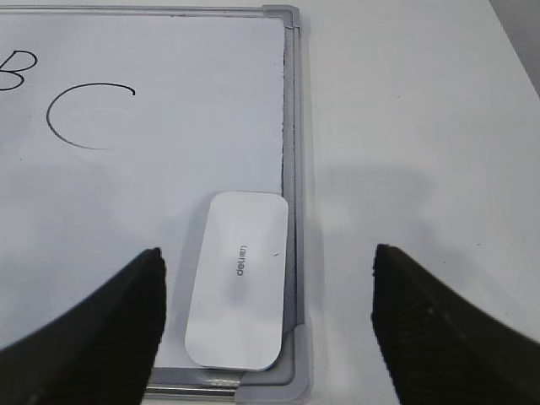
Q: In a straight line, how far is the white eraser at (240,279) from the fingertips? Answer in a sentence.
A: Right now, the white eraser at (240,279) is 6.4 inches from the gripper tips.
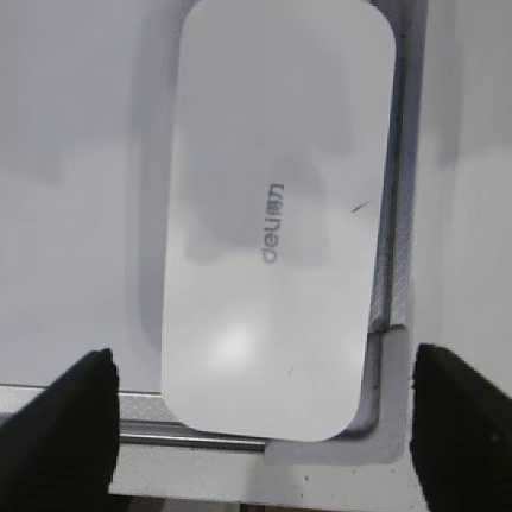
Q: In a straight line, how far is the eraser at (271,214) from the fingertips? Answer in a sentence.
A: Right now, the eraser at (271,214) is 2.4 inches from the gripper tips.
